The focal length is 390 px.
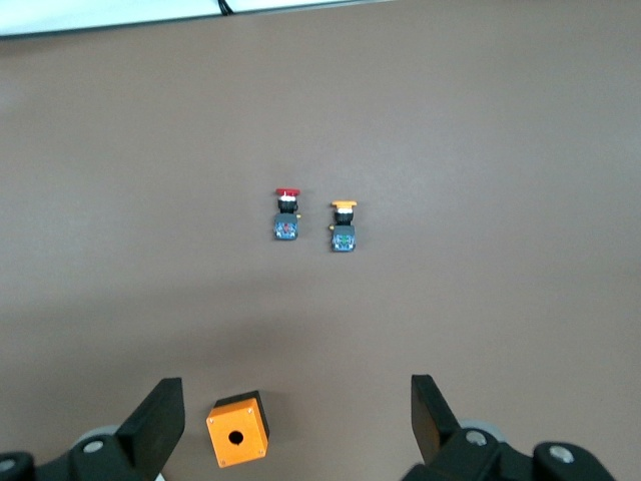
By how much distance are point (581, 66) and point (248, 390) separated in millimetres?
752

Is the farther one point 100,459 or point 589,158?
point 589,158

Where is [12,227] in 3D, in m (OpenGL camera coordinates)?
(-0.496, 0.023, -0.613)

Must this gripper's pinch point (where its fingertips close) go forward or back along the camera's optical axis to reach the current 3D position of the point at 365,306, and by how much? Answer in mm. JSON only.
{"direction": "forward", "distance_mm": 466}

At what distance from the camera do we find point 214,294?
0.625 metres

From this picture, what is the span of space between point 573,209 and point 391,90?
0.355m

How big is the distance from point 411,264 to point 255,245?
0.252m

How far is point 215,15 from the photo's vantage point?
60.5cm

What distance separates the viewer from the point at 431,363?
0.636m

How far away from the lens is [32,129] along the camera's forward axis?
0.608m

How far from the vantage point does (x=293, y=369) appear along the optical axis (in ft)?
2.076

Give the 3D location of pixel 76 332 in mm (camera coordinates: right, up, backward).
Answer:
(-399, -146, -623)

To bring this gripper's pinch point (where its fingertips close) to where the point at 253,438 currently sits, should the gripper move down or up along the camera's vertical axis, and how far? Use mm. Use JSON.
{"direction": "down", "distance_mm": 232}

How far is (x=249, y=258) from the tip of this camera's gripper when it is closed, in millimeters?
473

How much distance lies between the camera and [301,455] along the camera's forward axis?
0.640m

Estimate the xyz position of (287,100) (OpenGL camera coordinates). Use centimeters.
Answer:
(-5.5, 22.4, -61.2)

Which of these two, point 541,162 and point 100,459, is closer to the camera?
point 100,459

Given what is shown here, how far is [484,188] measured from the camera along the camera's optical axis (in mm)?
625

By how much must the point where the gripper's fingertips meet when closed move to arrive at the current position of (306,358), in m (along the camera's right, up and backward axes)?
(-0.015, -0.130, -0.469)

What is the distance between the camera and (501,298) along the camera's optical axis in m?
0.633

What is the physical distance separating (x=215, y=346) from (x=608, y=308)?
65.1cm

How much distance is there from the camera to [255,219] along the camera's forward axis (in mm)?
621

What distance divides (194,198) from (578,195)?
2.040ft

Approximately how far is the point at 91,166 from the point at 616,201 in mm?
851
